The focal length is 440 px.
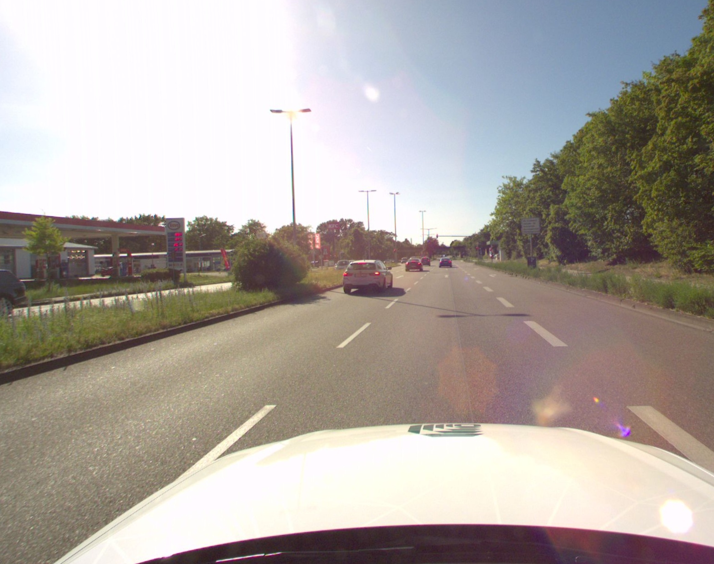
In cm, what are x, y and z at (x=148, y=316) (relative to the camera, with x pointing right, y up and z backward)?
(-429, -69, -1056)

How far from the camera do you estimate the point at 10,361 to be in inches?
279

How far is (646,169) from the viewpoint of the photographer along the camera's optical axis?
670 inches

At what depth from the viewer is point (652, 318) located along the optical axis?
936 centimetres

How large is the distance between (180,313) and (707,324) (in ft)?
38.1

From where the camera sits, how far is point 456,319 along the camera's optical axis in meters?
10.5

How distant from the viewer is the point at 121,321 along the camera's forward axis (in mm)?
9881

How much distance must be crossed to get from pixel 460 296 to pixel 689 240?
962 centimetres

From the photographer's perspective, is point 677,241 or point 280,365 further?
point 677,241

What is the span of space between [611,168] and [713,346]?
2057 centimetres

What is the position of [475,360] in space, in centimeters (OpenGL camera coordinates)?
(175, -112, -628)

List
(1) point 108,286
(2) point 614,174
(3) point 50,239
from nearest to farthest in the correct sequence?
(2) point 614,174
(3) point 50,239
(1) point 108,286

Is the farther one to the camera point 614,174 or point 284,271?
point 614,174

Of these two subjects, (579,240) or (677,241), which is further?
(579,240)

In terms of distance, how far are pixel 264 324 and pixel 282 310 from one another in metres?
2.68

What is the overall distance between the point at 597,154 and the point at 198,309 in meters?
23.5

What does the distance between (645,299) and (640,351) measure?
6090 millimetres

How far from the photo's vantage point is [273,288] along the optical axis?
18.1 metres

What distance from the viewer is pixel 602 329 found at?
8235mm

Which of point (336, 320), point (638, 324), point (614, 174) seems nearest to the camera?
point (638, 324)

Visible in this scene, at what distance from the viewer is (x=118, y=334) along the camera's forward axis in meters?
9.05

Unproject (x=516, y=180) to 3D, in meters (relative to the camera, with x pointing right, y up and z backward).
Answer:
(25.77, 16.02, -67.13)

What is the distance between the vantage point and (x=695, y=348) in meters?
6.20
